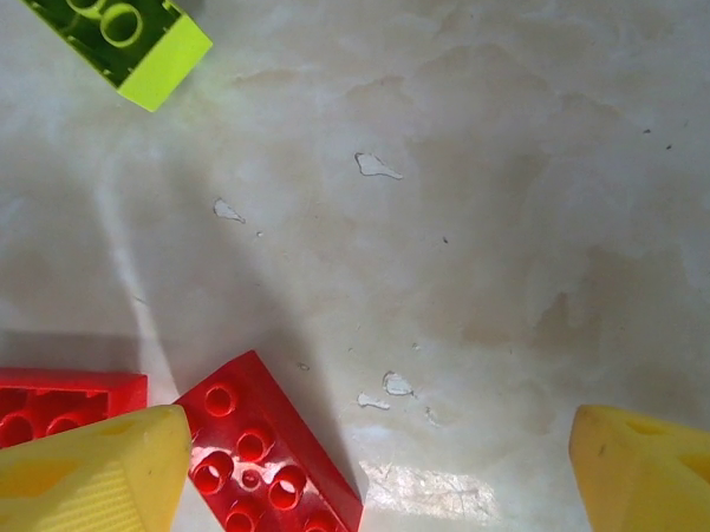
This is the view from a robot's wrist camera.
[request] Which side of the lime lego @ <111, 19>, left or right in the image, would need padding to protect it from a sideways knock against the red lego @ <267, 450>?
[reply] right
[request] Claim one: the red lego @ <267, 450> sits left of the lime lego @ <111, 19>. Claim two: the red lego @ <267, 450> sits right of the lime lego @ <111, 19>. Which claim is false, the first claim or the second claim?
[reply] the first claim
